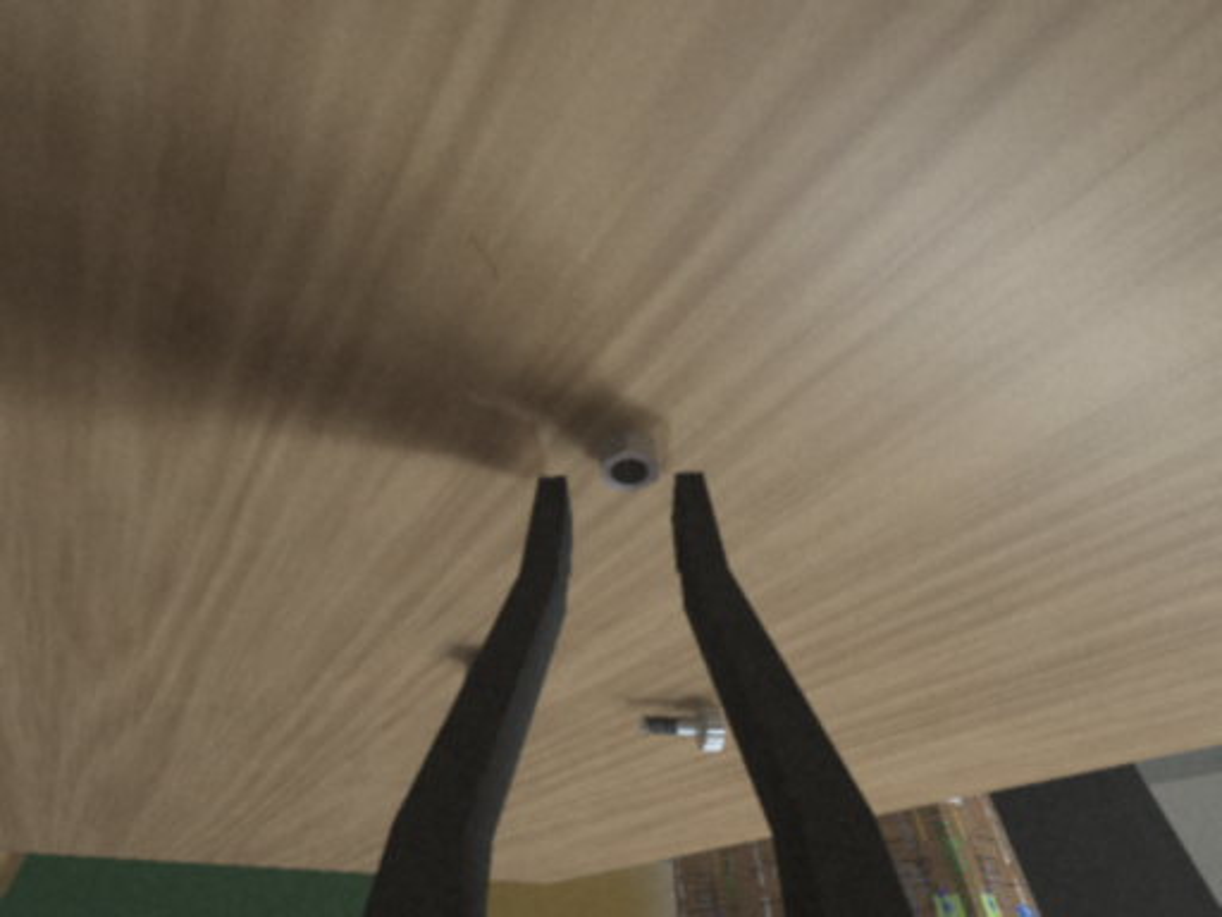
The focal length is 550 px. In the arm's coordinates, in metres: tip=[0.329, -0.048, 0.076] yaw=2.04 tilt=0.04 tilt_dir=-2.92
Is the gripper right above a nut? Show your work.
Nut: pixel (628, 471)
Where the gripper would land: (619, 461)
Error right in the image ≈ 0.002 m
Error up in the image ≈ -0.001 m
Image right, in the arm's axes = (cos(yaw), sin(yaw)) = (cos(2.04), sin(2.04)) = (-0.452, 0.892)
Image up, in the arm's axes = (-sin(yaw), cos(yaw)) = (-0.892, -0.452)
Move = error right · image right + error up · image up = 0.002 · (-0.452, 0.892) + (-0.001) · (-0.892, -0.452) = (0.000, 0.002) m
Target = tip + move = (0.329, -0.048) + (0.000, 0.002) = (0.329, -0.046) m
Length of the move = √(0.000² + 0.002²) = 0.002 m
Lined up (within 0.02 m)? 0.002 < 0.02, so yes
